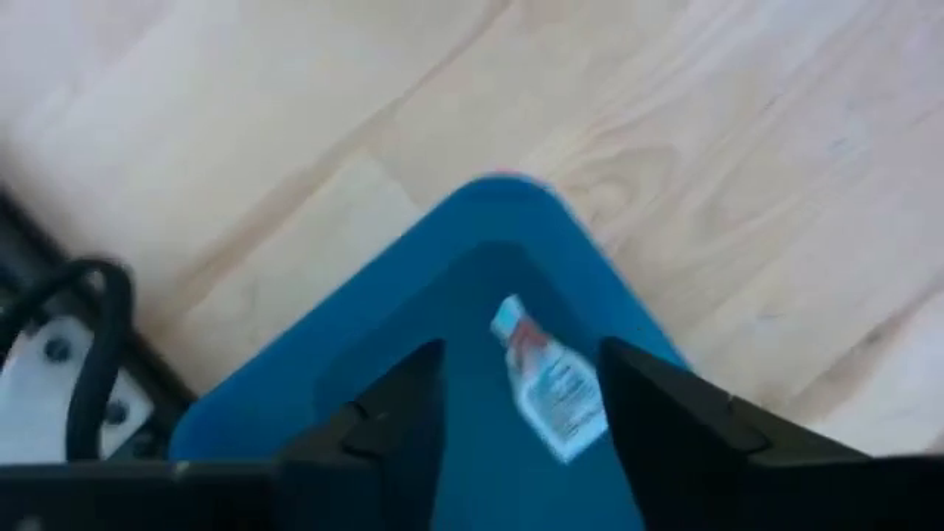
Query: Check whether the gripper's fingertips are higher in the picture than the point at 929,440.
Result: Yes.
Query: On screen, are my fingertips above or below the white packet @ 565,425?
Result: Above.
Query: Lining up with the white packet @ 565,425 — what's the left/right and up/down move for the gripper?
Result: Right by 2.1 centimetres; down by 5.3 centimetres.
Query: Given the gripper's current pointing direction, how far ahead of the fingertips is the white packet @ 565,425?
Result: 4.2 centimetres.
